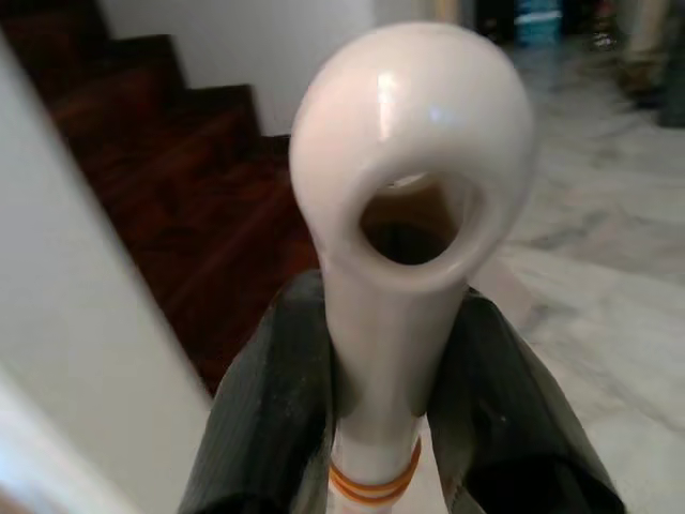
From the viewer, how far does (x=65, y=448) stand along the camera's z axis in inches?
15.95

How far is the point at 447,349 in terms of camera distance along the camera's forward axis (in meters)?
0.074

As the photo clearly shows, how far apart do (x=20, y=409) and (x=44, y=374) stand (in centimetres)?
5.2

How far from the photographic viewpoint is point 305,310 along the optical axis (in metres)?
0.071

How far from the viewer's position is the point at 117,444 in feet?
1.417

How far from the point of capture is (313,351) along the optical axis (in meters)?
0.065

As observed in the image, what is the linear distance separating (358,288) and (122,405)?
45.6 centimetres

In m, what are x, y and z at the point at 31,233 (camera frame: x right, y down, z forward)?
(-0.243, -0.016, 0.336)

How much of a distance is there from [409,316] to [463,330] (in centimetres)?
1.6

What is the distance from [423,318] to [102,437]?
0.460 metres

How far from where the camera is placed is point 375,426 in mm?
82

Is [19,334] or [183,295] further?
[183,295]

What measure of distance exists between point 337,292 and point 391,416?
0.100 ft

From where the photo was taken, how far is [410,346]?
0.065m

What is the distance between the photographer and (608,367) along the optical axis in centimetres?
90.8

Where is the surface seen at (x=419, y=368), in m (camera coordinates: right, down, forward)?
(0.012, 0.018, 0.070)

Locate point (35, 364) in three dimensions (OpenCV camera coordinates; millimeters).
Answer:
(-251, 89, 352)

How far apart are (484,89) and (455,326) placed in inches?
1.49

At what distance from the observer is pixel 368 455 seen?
0.300ft

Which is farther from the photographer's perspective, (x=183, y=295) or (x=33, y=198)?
(x=183, y=295)
